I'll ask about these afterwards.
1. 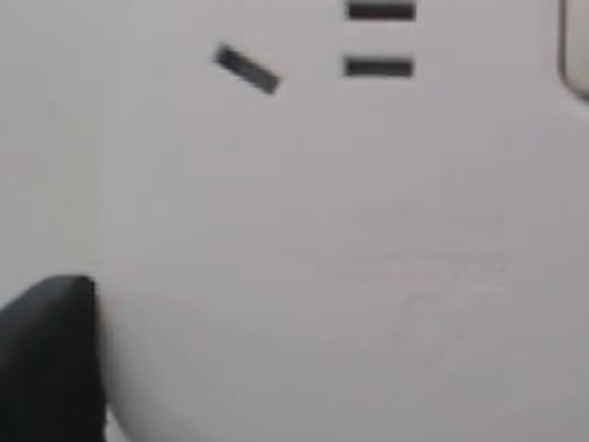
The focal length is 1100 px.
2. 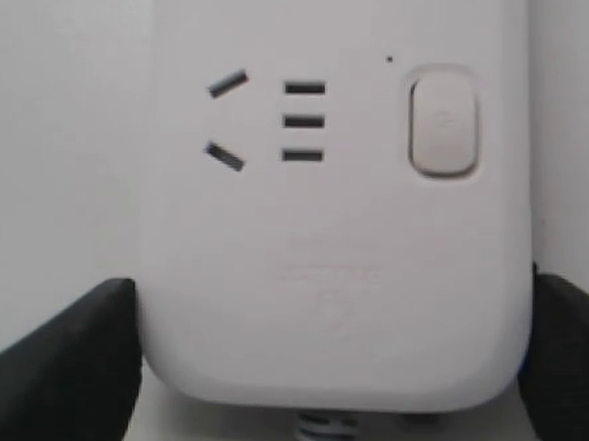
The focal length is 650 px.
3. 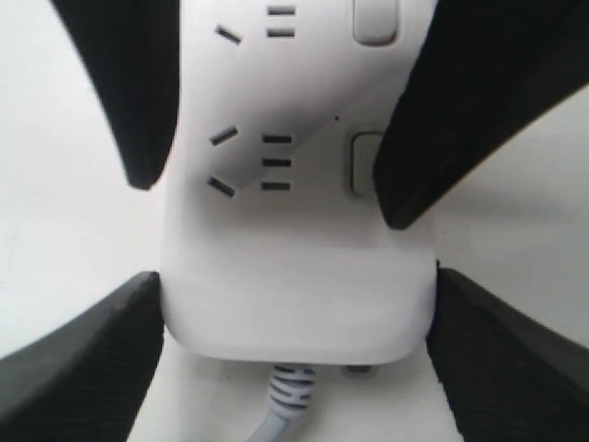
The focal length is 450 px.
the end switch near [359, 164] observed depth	11 centimetres
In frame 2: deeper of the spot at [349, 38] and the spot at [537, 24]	the spot at [537, 24]
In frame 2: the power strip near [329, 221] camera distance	11 centimetres
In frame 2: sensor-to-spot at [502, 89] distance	11 centimetres
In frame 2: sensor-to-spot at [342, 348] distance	11 centimetres
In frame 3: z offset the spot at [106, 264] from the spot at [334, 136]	3 centimetres
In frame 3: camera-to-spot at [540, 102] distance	6 centimetres
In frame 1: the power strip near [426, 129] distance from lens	11 centimetres
